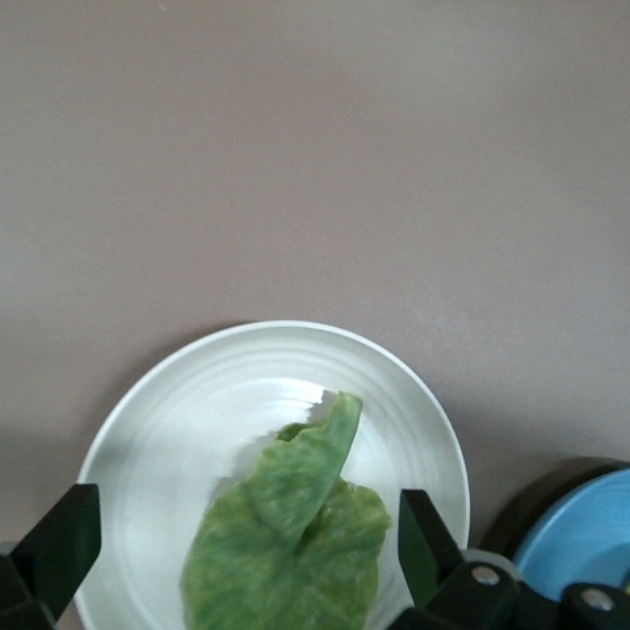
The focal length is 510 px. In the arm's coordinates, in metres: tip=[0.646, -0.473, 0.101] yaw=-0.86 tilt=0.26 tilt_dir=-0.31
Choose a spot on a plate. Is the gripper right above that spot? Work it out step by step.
Plate: pixel (192, 425)
Spot straight below the gripper: (219, 451)
Gap right in the image ≈ -0.014 m
Gap up in the image ≈ 0.015 m
Image right, in the arm's axes = (cos(yaw), sin(yaw)) = (cos(-0.86), sin(-0.86)) = (0.652, -0.758)
Image up, in the arm's axes = (-sin(yaw), cos(yaw)) = (0.758, 0.652)
Move = gap right * image right + gap up * image up = -0.014 * (0.652, -0.758) + 0.015 * (0.758, 0.652) = (0.002, 0.020) m
Goal = tip + move = (0.646, -0.473) + (0.002, 0.020) = (0.648, -0.453) m
Length of the move = sqrt(0.002^2 + 0.020^2) = 0.02010 m
Lined up (within 0.02 m)? 0.02010 >= 0.02, so no
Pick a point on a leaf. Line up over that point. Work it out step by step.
Leaf: pixel (285, 550)
Spot straight below the gripper: (219, 451)
Gap right in the image ≈ 0.031 m
Gap up in the image ≈ -0.049 m
Image right, in the arm's axes = (cos(yaw), sin(yaw)) = (cos(-0.86), sin(-0.86)) = (0.652, -0.758)
Image up, in the arm's axes = (-sin(yaw), cos(yaw)) = (0.758, 0.652)
Move = gap right * image right + gap up * image up = 0.031 * (0.652, -0.758) + (-0.049) * (0.758, 0.652) = (-0.017, -0.055) m
Goal = tip + move = (0.646, -0.473) + (-0.017, -0.055) = (0.629, -0.528) m
Length of the move = sqrt((-0.017)^2 + (-0.055)^2) = 0.058 m
Lined up before the move (within 0.02 m)? 0.058 >= 0.02, so no
